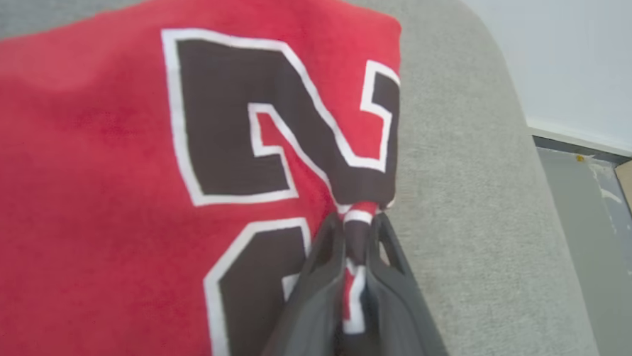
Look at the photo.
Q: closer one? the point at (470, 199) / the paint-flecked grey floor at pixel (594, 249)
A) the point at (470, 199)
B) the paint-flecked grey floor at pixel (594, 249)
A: A
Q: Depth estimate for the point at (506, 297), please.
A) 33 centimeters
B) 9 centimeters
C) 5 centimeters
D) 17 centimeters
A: D
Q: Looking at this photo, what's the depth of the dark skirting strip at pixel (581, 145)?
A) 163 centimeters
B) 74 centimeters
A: B
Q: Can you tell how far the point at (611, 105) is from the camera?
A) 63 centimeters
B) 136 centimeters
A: A
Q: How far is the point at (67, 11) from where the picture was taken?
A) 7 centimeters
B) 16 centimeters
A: B
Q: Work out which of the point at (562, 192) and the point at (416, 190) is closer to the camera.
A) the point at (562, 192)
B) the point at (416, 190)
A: B
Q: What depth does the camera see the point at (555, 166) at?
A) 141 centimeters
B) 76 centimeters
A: B
